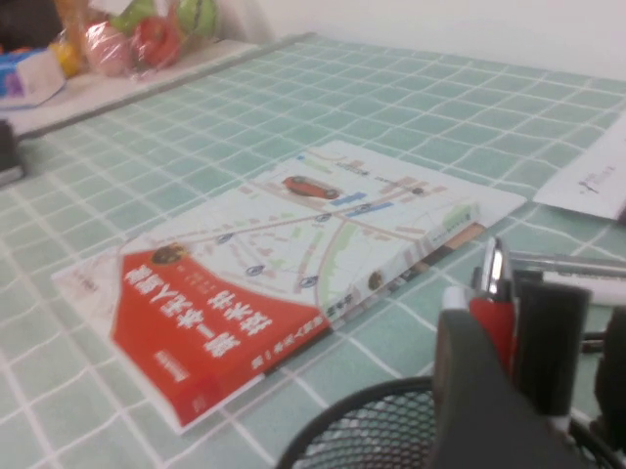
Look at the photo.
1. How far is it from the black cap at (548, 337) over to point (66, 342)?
30.4 cm.
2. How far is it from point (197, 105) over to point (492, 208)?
42.1 cm.
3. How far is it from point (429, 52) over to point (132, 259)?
50.4 cm.
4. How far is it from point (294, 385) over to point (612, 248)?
21.6 cm.
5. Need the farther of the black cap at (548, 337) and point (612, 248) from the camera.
Point (612, 248).
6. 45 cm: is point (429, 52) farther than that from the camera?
Yes.
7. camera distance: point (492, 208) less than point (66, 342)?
No.
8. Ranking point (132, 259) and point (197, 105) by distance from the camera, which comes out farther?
Point (197, 105).
